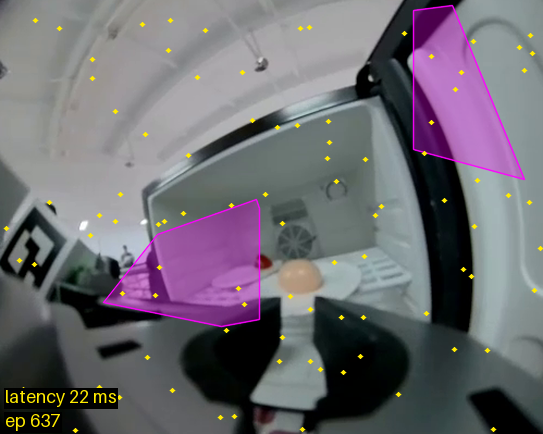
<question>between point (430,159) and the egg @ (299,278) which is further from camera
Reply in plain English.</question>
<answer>Probably the egg @ (299,278).</answer>
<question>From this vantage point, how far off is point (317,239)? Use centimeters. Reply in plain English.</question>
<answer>Depth: 35.5cm.</answer>
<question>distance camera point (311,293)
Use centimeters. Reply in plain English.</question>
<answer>It's roughly 16.7cm from the lens.</answer>
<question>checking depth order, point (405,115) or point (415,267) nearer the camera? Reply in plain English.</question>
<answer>Pretty sure it's point (405,115).</answer>
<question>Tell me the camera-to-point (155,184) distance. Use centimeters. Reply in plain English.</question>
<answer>Close to 25.2cm.</answer>
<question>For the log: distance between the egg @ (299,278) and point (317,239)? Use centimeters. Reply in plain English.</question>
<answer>I get 19.7cm.</answer>
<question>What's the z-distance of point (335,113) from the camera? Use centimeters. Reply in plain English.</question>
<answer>Roughly 14.5cm.</answer>
